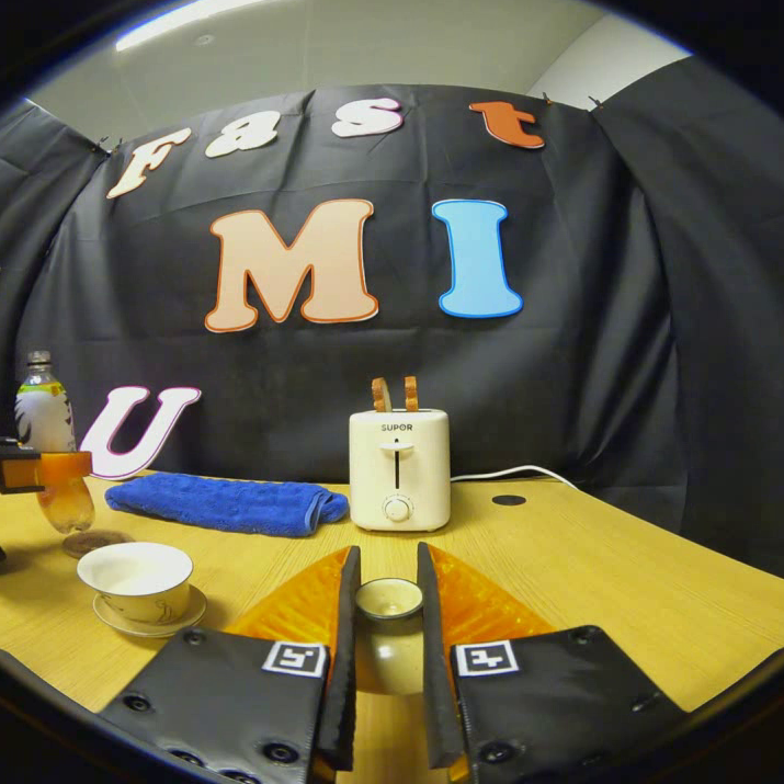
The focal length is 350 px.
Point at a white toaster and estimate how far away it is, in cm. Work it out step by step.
Position in the image: (399, 440)
Endpoints: (350, 471), (449, 469)
Span in pixels = sqrt((449 - 350)^2 + (471 - 469)^2) = 99 px
Physical span: about 12.9 cm
Depth = focal length * physical span / span in pixels = 350 * 12.9 / 99 = 45.6 cm
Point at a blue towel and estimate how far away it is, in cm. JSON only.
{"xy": [258, 508], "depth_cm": 45.5}
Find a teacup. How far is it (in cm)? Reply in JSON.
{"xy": [136, 574], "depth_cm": 20.8}
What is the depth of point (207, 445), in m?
0.783
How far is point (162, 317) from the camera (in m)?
0.764
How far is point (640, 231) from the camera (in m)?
0.576
